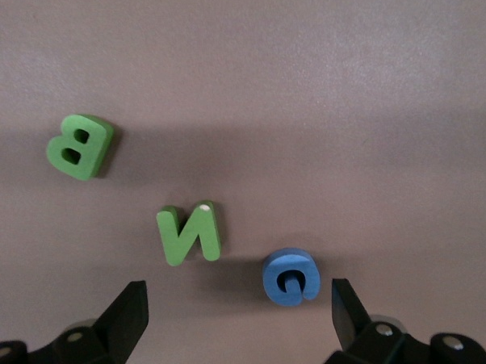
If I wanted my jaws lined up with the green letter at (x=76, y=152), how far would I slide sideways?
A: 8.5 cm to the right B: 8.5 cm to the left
B
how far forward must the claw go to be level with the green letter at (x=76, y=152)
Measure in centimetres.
0.7 cm
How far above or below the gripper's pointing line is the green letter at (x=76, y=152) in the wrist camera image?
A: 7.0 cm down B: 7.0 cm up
B
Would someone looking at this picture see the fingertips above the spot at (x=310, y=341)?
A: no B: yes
B
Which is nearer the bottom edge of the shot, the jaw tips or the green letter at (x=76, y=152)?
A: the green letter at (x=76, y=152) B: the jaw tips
B
